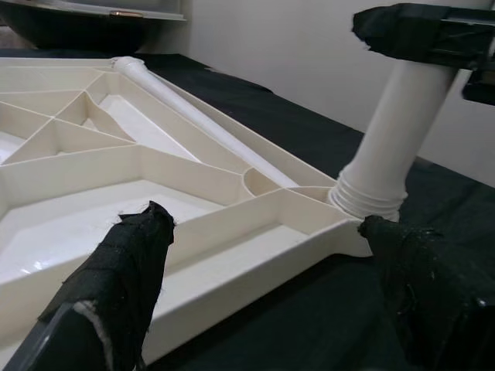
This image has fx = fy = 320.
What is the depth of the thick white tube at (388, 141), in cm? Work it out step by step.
Actual size ≈ 11.9 cm
Edges: (359, 216), (420, 63)
Size in the image = √((420 - 359)² + (216 - 63)²) = 165 px
Distance from the camera = focal length × actual size / size in the image = 320 × 11.9 / 165 = 23.1 cm
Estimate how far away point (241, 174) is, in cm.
27.1
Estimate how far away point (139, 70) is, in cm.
44.5
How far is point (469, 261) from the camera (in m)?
0.069
